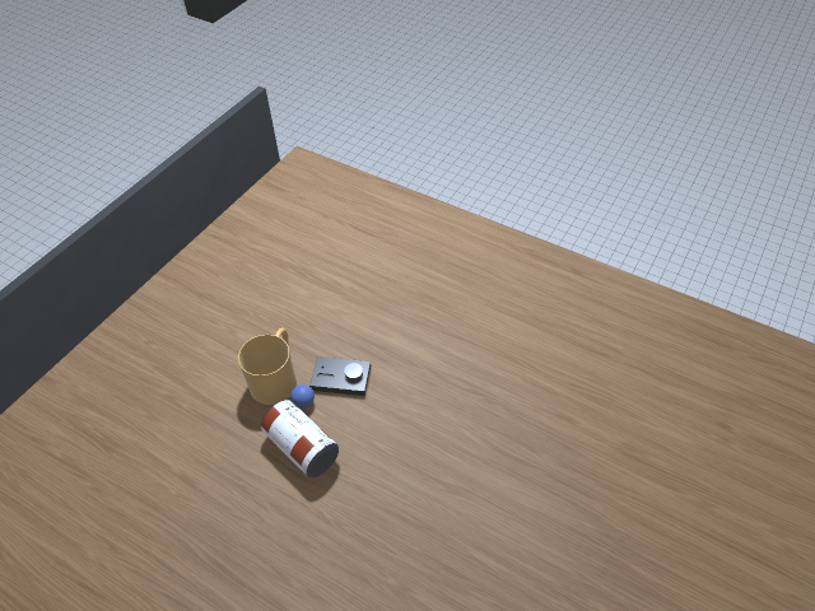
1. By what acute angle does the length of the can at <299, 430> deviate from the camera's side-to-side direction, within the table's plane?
45°
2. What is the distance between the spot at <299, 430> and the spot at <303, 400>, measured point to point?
8.4 centimeters
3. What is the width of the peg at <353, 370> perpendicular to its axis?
3.1 centimeters
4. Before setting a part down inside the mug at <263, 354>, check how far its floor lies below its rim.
8.9 centimeters
